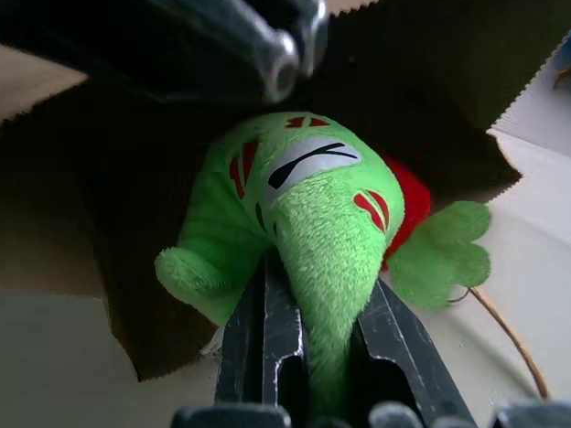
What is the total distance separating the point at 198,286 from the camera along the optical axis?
0.090m

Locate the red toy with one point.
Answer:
[407,199]

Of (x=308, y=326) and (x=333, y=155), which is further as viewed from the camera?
(x=333, y=155)

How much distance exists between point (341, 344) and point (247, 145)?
5.9 centimetres

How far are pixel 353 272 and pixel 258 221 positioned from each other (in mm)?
31

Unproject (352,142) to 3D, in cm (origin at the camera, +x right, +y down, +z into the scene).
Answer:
(1.8, -1.9, 9.7)

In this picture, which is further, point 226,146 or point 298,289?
point 226,146

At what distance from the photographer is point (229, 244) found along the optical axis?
0.096m

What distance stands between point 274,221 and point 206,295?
0.093ft

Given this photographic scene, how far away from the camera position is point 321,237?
6.7 cm

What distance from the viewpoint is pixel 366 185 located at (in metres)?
0.083

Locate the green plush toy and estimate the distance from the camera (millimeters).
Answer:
(307, 203), 73 millimeters

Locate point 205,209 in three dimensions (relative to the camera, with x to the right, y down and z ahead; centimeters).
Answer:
(-2.2, -0.1, 10.1)

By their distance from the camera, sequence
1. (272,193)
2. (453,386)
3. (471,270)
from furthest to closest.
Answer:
(471,270) → (272,193) → (453,386)

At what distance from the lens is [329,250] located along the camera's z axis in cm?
6.6

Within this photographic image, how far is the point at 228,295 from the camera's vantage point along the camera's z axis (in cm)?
9.2

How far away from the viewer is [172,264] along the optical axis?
0.299ft

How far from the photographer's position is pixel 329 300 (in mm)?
62
